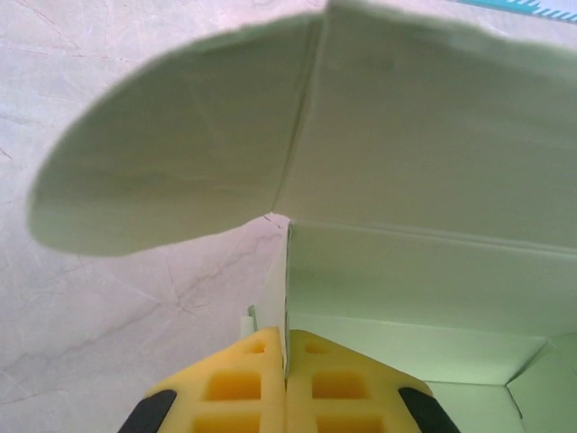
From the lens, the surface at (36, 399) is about 15.3 cm away.
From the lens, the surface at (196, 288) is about 18.5 cm away.
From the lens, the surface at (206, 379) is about 6.8 cm away.
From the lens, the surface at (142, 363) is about 16.6 cm away.
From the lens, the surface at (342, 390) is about 7.2 cm away.
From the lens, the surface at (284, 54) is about 4.2 cm away.
